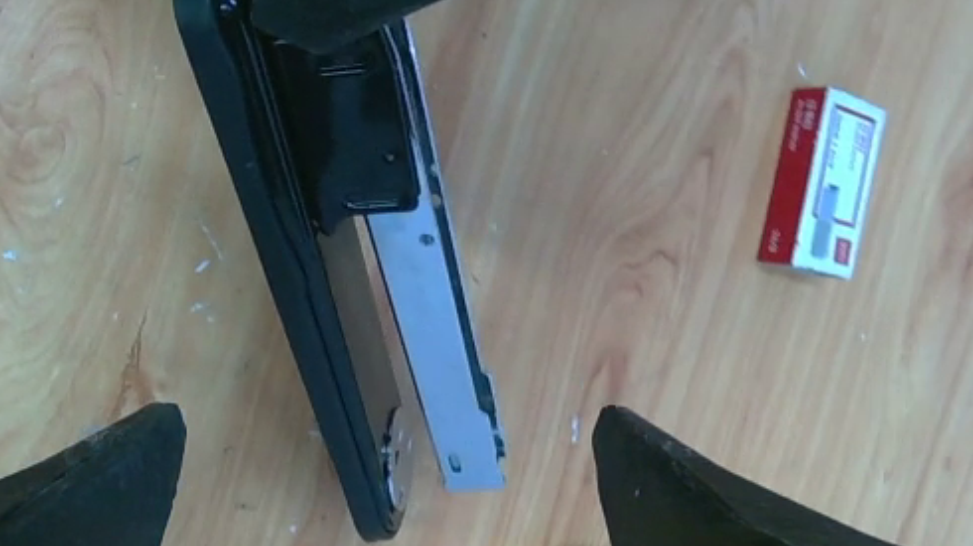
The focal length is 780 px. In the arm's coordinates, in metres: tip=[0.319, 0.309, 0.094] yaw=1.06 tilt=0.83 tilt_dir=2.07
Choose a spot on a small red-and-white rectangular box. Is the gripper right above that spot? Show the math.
Small red-and-white rectangular box: pixel (833, 136)
Spot straight below the gripper: (335, 396)
Offset right in the picture ≈ 0.220 m
Offset up in the picture ≈ 0.062 m
Picture right, in the arm's axes = (cos(yaw), sin(yaw)) = (cos(1.06), sin(1.06)) = (0.489, 0.872)
Picture up, in the arm's axes = (-sin(yaw), cos(yaw)) = (-0.872, 0.489)
Move = offset right · picture right + offset up · picture up = 0.220 · (0.489, 0.872) + 0.062 · (-0.872, 0.489) = (0.054, 0.222) m
Goal = tip + move = (0.319, 0.309) + (0.054, 0.222) = (0.373, 0.531) m
Distance to move = √(0.054² + 0.222²) = 0.228 m
Lined up (within 0.02 m)? 0.228 ≥ 0.02, so no
